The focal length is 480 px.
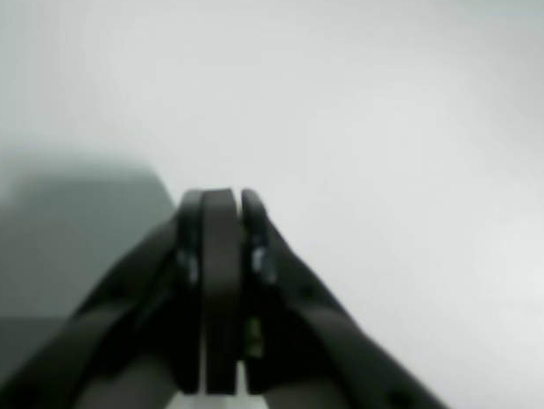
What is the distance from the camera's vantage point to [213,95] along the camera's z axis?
0.471 ft

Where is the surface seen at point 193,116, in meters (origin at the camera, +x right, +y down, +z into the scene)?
(-0.024, -0.026, 0.143)

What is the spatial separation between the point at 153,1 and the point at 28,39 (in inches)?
1.65

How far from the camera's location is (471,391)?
0.141 meters

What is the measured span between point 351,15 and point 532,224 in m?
0.078

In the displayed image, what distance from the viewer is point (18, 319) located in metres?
0.141

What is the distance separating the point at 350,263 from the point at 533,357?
0.057 metres

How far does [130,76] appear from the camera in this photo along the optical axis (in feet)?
0.472

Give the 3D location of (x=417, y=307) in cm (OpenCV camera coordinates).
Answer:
(4.1, 3.0, 14.1)

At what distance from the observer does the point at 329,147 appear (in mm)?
143

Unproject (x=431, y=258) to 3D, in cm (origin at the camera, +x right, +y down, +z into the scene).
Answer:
(4.5, 1.6, 14.1)

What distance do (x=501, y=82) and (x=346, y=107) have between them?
4.3 centimetres

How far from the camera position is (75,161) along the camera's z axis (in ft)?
0.470

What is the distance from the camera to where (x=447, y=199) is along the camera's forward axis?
142 mm

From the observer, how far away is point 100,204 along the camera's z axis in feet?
0.468

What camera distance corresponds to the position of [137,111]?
0.471 feet

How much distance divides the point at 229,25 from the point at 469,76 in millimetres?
71

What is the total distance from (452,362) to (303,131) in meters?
0.079
